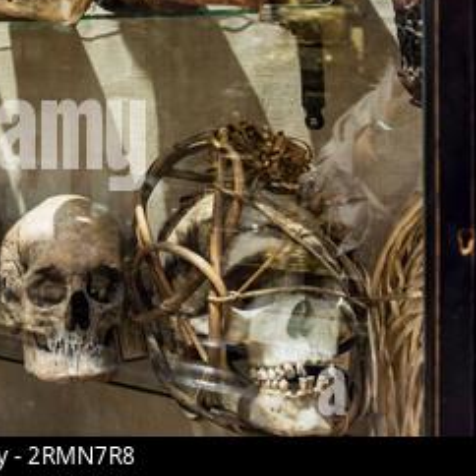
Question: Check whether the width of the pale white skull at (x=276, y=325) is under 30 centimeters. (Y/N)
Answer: Y

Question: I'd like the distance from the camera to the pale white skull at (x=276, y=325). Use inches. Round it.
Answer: 46 inches

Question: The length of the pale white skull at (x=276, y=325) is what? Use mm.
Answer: 218 millimeters

